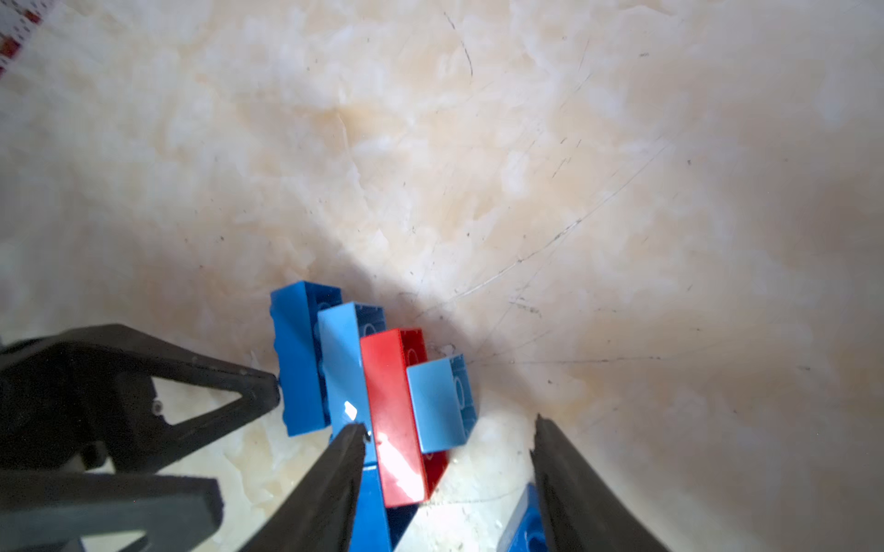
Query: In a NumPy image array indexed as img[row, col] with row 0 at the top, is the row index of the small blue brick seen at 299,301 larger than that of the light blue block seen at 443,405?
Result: no
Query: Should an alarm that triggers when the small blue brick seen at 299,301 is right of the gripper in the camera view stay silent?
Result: yes
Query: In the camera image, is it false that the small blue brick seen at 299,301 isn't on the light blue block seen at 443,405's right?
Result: no
